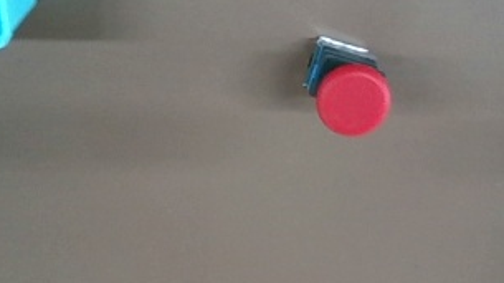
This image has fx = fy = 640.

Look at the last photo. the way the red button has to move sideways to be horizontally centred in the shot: left.
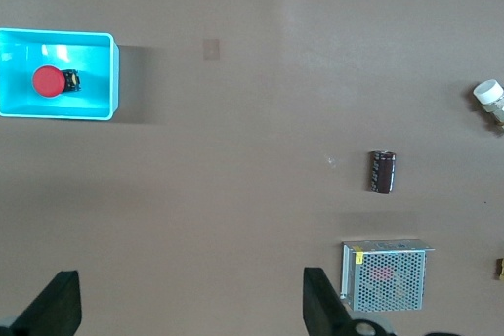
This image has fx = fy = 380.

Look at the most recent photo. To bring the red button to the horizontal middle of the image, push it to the right.
